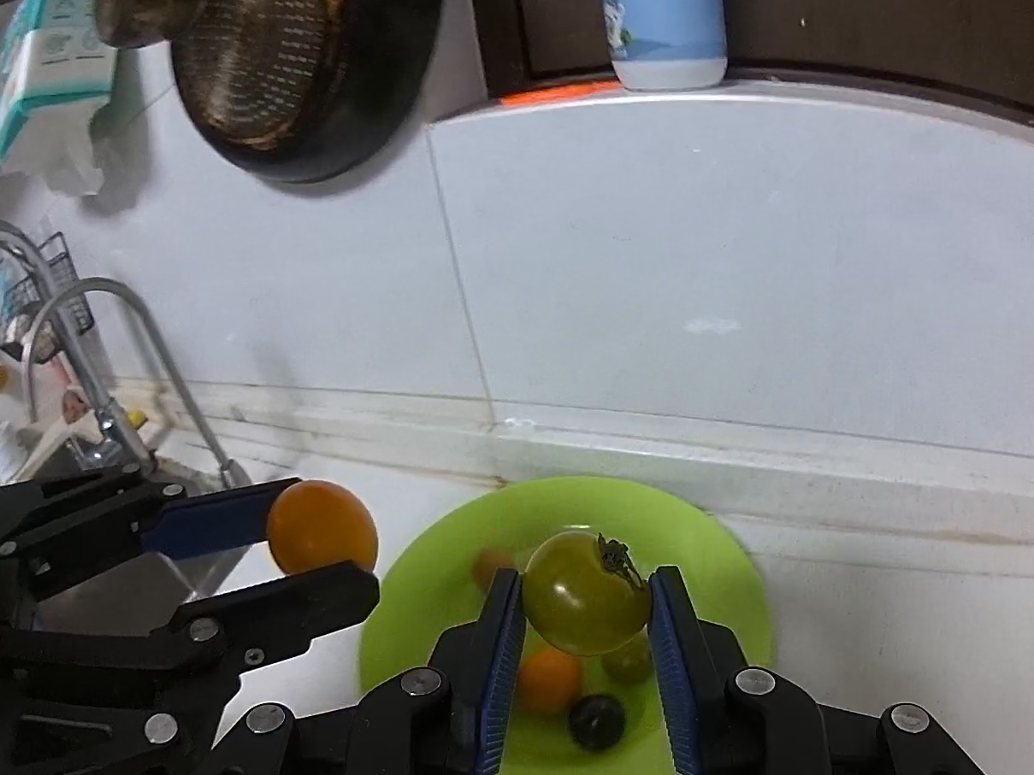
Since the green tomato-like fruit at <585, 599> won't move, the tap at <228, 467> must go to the right in the image to meet it.
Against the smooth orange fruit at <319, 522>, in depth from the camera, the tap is farther.
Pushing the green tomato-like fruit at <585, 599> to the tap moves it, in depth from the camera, farther
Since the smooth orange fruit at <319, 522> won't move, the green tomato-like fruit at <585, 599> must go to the left in the image to meet it.
